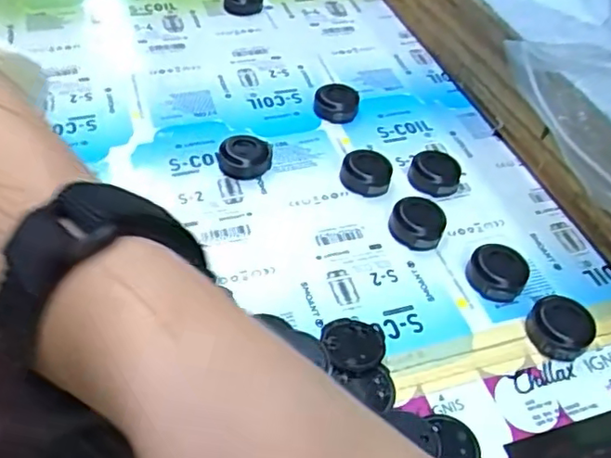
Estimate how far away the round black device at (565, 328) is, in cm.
29.1
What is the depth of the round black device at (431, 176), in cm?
36.4
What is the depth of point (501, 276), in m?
0.31
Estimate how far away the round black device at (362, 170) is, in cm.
36.0
